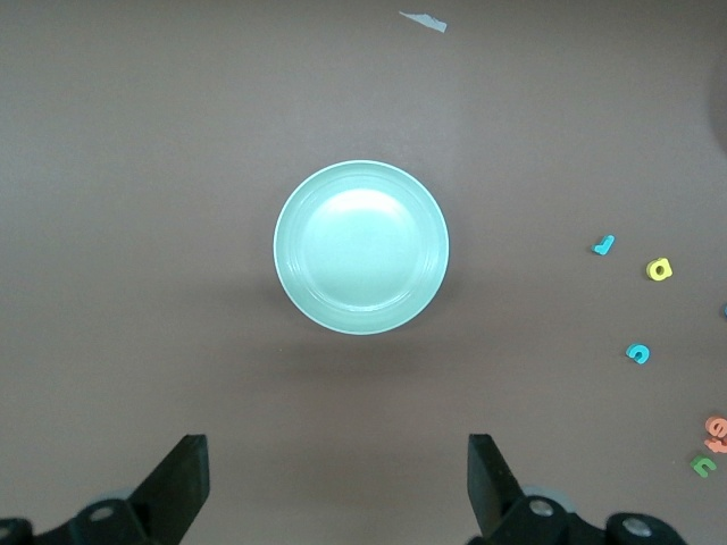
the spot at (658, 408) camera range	22.0 inches.
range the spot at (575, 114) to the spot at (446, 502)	20.0 inches.
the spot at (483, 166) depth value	20.1 inches.
